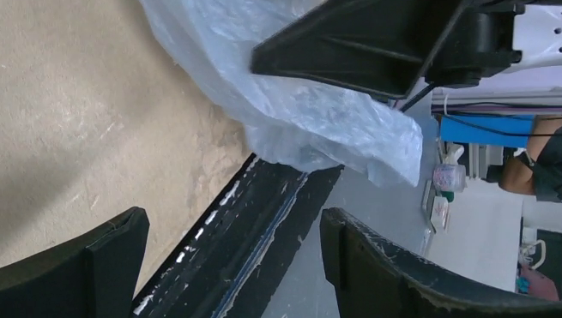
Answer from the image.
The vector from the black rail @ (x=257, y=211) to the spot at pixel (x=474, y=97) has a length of 62.1 centimetres.
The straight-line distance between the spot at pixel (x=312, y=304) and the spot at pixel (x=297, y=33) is 30.7 centimetres.
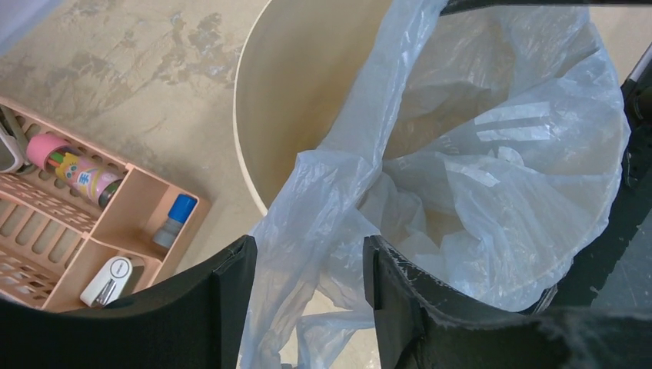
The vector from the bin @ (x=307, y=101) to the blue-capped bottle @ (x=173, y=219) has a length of 23.0 centimetres.
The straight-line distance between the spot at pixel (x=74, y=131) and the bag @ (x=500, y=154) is 50.8 centimetres.
